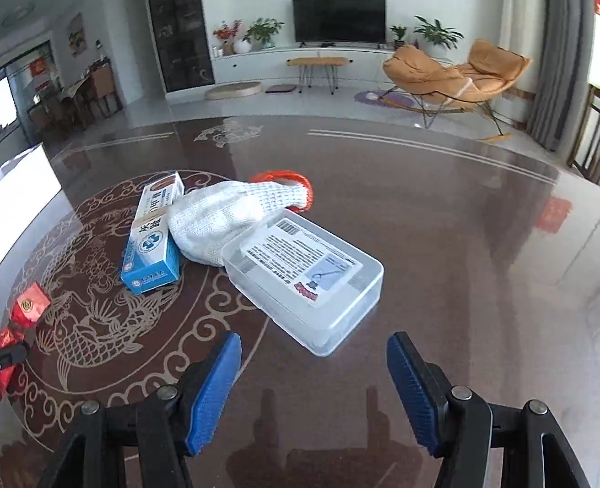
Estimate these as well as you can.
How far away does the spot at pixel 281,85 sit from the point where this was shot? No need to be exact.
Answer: Maybe 248 cm.
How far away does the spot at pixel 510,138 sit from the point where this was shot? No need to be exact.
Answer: Maybe 156 cm.
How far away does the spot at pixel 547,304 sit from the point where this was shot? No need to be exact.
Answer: Maybe 15 cm.
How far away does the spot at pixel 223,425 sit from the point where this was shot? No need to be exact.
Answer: Maybe 13 cm.
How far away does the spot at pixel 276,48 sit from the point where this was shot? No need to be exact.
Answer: Maybe 234 cm.
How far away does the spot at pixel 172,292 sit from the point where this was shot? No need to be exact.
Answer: Maybe 19 cm.
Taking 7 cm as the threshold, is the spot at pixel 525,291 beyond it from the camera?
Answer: Yes
